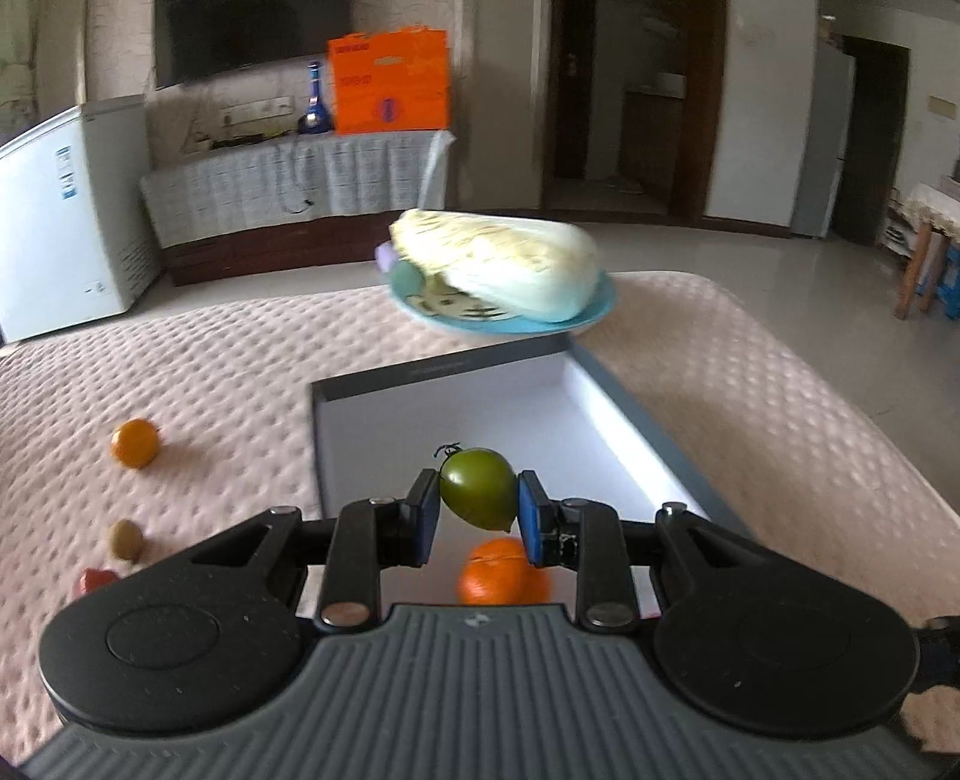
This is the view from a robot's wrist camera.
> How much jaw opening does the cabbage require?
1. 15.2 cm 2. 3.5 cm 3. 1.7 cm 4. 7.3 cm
4. 7.3 cm
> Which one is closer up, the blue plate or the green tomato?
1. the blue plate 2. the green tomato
2. the green tomato
